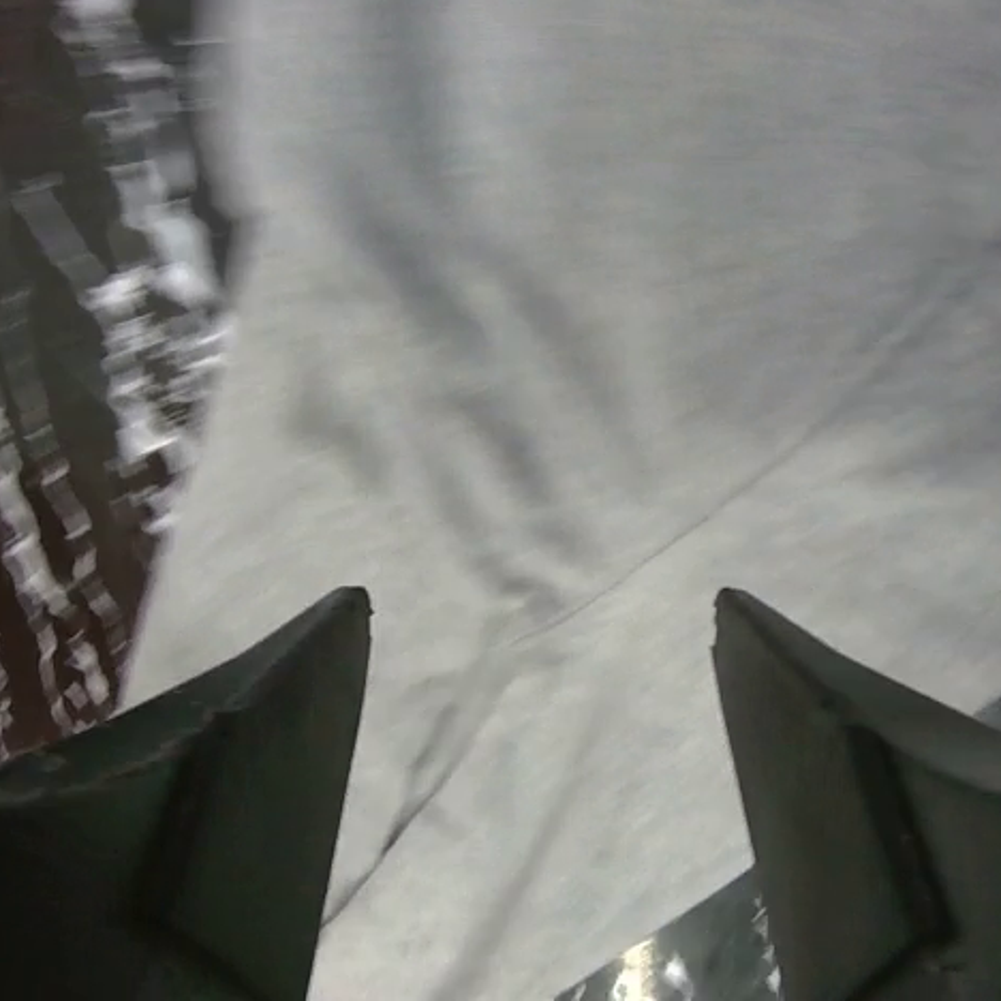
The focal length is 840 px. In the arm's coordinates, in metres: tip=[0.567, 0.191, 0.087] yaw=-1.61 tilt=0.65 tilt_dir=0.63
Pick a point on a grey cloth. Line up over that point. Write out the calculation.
Grey cloth: at (801, 294)
Where the gripper would land: (675, 465)
Offset right in the image ≈ 0.028 m
Offset up in the image ≈ 0.045 m
Image right, in the arm's axes = (cos(yaw), sin(yaw)) = (cos(-1.61), sin(-1.61)) = (-0.039, -0.999)
Image up, in the arm's axes = (-sin(yaw), cos(yaw)) = (0.999, -0.039)
Move = offset right × image right + offset up × image up = 0.028 × (-0.039, -0.999) + 0.045 × (0.999, -0.039) = (0.044, -0.030) m
Goal = tip + move = (0.567, 0.191) + (0.044, -0.030) = (0.611, 0.161) m
Distance to move = √(0.044² + (-0.030)²) = 0.053 m
Lined up before moving (within 0.02 m)? 0.053 ≥ 0.02, so no
